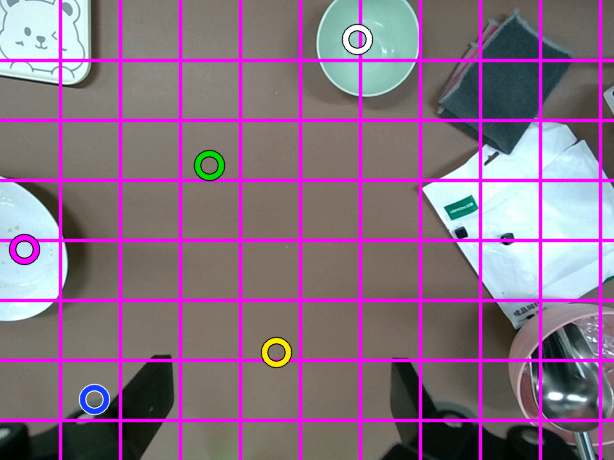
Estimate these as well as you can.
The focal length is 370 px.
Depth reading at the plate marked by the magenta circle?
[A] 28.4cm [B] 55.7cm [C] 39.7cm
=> B
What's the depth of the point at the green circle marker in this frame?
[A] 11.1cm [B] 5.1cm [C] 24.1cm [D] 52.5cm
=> D
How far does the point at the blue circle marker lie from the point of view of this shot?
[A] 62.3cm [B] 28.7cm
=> A
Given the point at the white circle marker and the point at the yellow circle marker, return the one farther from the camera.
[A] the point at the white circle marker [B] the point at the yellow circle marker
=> B
